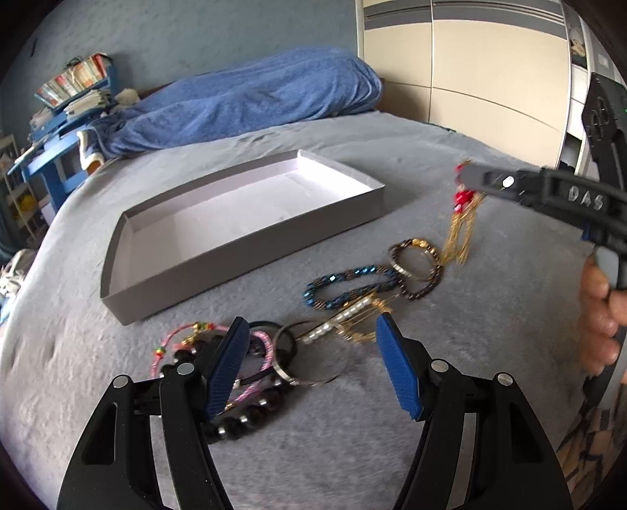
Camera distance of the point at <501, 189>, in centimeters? Looks like 11.3 centimeters.
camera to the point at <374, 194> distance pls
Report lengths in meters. Estimated at 0.234 meters.
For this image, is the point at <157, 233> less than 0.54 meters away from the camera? yes
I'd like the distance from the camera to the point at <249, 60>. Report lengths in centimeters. I'd say 123.1 centimeters.
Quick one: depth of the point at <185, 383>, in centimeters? Depth: 6.4 centimeters.
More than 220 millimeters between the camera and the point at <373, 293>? no
